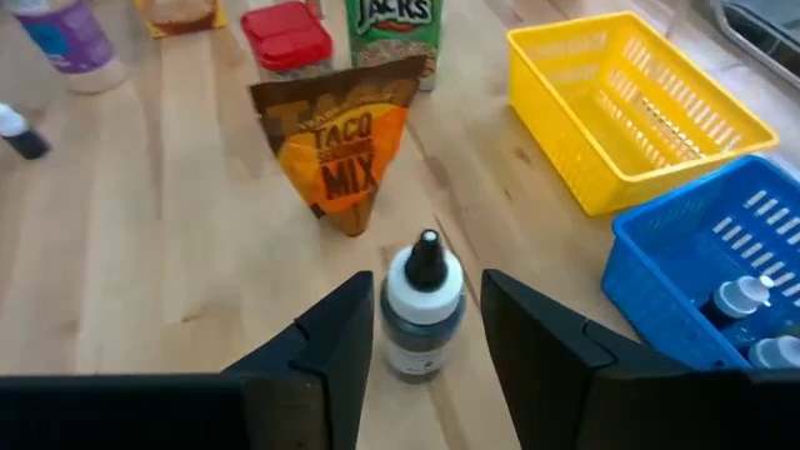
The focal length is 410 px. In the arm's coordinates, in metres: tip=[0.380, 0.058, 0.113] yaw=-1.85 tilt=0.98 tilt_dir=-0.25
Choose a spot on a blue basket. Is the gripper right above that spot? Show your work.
Blue basket: at (713, 233)
Spot straight below the gripper: (430, 399)
Gap right in the image ≈ 0.185 m
Gap up in the image ≈ 0.097 m
Image right, in the arm's axes = (cos(yaw), sin(yaw)) = (cos(-1.85), sin(-1.85)) = (-0.276, -0.961)
Image up, in the arm's axes = (-sin(yaw), cos(yaw)) = (0.961, -0.276)
Move = gap right · image right + gap up · image up = 0.185 · (-0.276, -0.961) + 0.097 · (0.961, -0.276) = (0.042, -0.205) m
New position = tip + move = (0.380, 0.058) + (0.042, -0.205) = (0.422, -0.147) m
Distance to move = √(0.042² + (-0.205)²) = 0.209 m
Lined up (within 0.02 m)? 0.209 ≥ 0.02, so no
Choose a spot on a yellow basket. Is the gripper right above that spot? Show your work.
Yellow basket: at (638, 124)
Spot straight below the gripper: (430, 399)
Gap right in the image ≈ 0.171 m
Gap up in the image ≈ 0.198 m
Image right, in the arm's axes = (cos(yaw), sin(yaw)) = (cos(-1.85), sin(-1.85)) = (-0.276, -0.961)
Image up, in the arm's axes = (-sin(yaw), cos(yaw)) = (0.961, -0.276)
Move = gap right · image right + gap up · image up = 0.171 · (-0.276, -0.961) + 0.198 · (0.961, -0.276) = (0.143, -0.219) m
New position = tip + move = (0.380, 0.058) + (0.143, -0.219) = (0.523, -0.161) m
Distance to move = √(0.143² + (-0.219)²) = 0.262 m
Lined up (within 0.02 m)? 0.262 ≥ 0.02, so no
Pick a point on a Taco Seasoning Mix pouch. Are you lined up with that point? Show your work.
Taco Seasoning Mix pouch: at (331, 114)
Spot straight below the gripper: (430, 399)
Gap right in the image ≈ -0.043 m
Gap up in the image ≈ 0.106 m
Image right, in the arm's axes = (cos(yaw), sin(yaw)) = (cos(-1.85), sin(-1.85)) = (-0.276, -0.961)
Image up, in the arm's axes = (-sin(yaw), cos(yaw)) = (0.961, -0.276)
Move = gap right · image right + gap up · image up = -0.043 · (-0.276, -0.961) + 0.106 · (0.961, -0.276) = (0.114, 0.012) m
New position = tip + move = (0.380, 0.058) + (0.114, 0.012) = (0.494, 0.070) m
Distance to move = √(0.114² + 0.012²) = 0.115 m
Lined up (within 0.02 m)? 0.115 ≥ 0.02, so no
